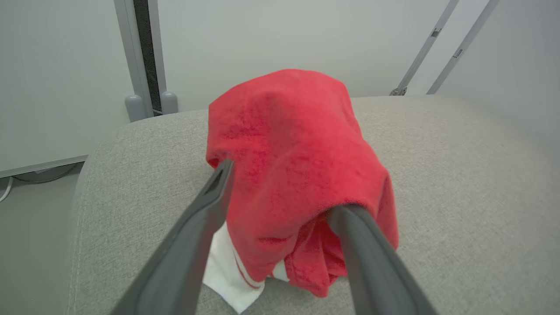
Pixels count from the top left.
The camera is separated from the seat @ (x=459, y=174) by 315 millimetres.
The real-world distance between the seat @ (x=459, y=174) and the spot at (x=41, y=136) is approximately 841 millimetres.
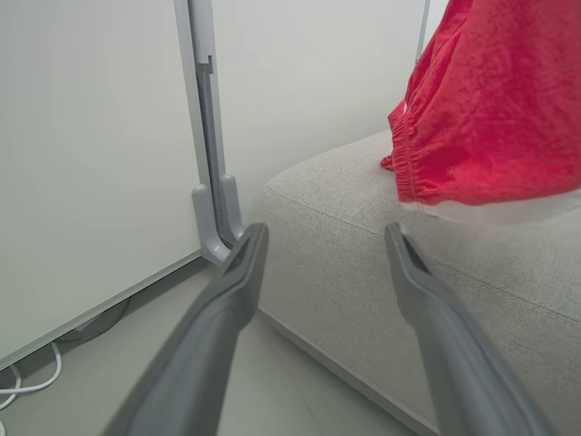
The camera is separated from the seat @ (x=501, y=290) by 280 millimetres.
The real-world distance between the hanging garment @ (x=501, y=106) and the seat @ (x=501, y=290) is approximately 185 millimetres.
